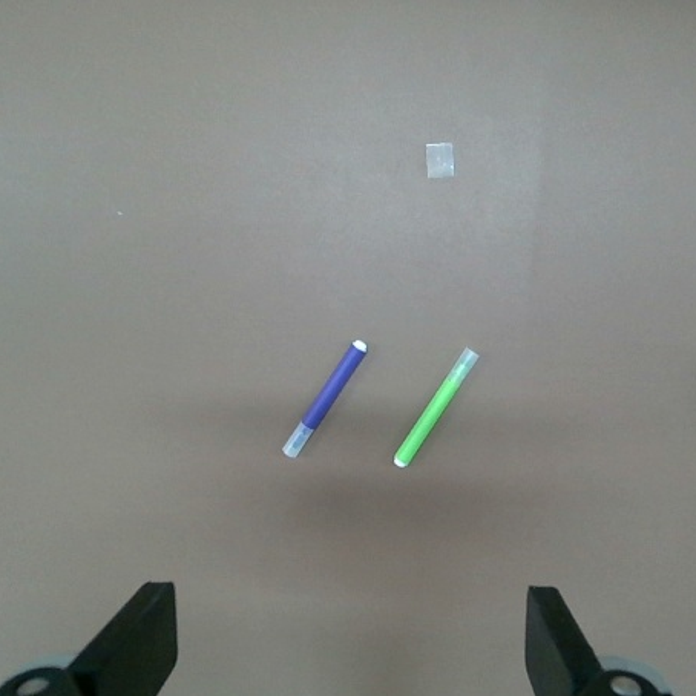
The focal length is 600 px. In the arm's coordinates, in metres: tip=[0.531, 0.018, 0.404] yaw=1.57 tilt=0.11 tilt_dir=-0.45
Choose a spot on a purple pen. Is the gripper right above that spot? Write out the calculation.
Purple pen: at (353, 356)
Where the gripper would land: (400, 359)
Error right in the picture ≈ -0.045 m
Error up in the picture ≈ 0.005 m
Picture right, in the arm's axes = (cos(yaw), sin(yaw)) = (cos(1.57), sin(1.57)) = (0.001, 1.000)
Picture up, in the arm's axes = (-sin(yaw), cos(yaw)) = (-1.000, 0.001)
Move = error right · picture right + error up · picture up = -0.045 · (0.001, 1.000) + 0.005 · (-1.000, 0.001) = (-0.005, -0.045) m
Target = tip + move = (0.531, 0.018) + (-0.005, -0.045) = (0.526, -0.027) m
Distance to move = √((-0.005)² + (-0.045)²) = 0.045 m
Lined up (within 0.02 m)? 0.045 ≥ 0.02, so no
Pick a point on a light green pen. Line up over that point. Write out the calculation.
Light green pen: at (449, 387)
Where the gripper would land: (400, 359)
Error right in the picture ≈ 0.046 m
Error up in the picture ≈ -0.025 m
Picture right, in the arm's axes = (cos(yaw), sin(yaw)) = (cos(1.57), sin(1.57)) = (0.001, 1.000)
Picture up, in the arm's axes = (-sin(yaw), cos(yaw)) = (-1.000, 0.001)
Move = error right · picture right + error up · picture up = 0.046 · (0.001, 1.000) + (-0.025) · (-1.000, 0.001) = (0.025, 0.046) m
Target = tip + move = (0.531, 0.018) + (0.025, 0.046) = (0.556, 0.064) m
Distance to move = √(0.025² + 0.046²) = 0.052 m
Lined up before the move (within 0.02 m)? 0.052 ≥ 0.02, so no
